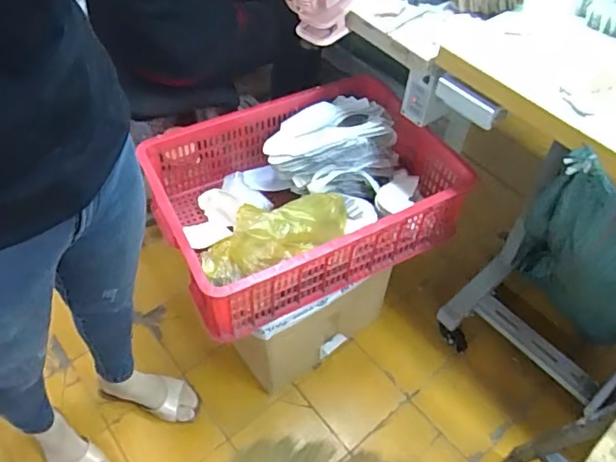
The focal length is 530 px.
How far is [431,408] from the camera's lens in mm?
1323

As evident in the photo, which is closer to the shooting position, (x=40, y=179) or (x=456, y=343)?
(x=40, y=179)

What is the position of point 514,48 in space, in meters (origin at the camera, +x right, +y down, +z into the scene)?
(0.360, -0.319, 0.919)

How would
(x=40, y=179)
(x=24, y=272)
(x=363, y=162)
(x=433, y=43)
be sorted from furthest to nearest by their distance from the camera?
(x=363, y=162), (x=433, y=43), (x=24, y=272), (x=40, y=179)

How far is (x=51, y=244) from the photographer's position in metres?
0.568

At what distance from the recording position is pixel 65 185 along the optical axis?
531 mm

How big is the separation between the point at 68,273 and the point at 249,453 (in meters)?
0.654

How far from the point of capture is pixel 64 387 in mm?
1286

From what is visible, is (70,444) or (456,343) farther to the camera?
(456,343)

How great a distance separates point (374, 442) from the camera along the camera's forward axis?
1266 millimetres

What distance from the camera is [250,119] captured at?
1.180 metres

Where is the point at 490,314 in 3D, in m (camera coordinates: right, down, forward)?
(0.466, 0.212, 1.392)

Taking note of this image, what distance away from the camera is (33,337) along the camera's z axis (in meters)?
0.723

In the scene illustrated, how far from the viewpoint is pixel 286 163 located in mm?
1124

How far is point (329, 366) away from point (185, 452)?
0.395 meters

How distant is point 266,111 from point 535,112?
0.583 m

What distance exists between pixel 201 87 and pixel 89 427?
2.732 feet

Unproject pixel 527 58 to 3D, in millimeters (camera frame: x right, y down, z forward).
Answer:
(374, -293, 898)

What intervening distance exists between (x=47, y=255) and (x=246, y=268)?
44.4 centimetres

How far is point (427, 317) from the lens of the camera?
1486 millimetres

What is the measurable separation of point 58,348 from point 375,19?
1.065m

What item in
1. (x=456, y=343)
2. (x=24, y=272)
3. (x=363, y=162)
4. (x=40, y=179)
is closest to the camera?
(x=40, y=179)

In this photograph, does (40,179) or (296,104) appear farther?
(296,104)
